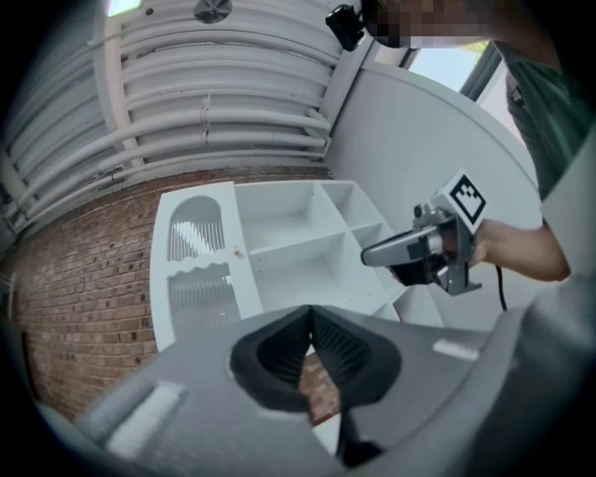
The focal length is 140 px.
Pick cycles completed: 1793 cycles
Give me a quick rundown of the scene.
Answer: A white cabinet with open compartments and a ribbed-panel door stands against a brick wall, with white pipes running nearby. A person on the right is holding a gripper device with a black-and-white square marker on it. The jaws of the camera's own gripper are at the bottom of the view.
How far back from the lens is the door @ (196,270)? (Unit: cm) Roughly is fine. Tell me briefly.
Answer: It's 34 cm away.
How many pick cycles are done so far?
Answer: 1793 pick cycles have been completed.
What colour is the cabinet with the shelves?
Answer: The cabinet is white.
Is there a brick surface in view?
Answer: Yes, there's a brick surface in view.
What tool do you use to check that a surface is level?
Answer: A spirit level.
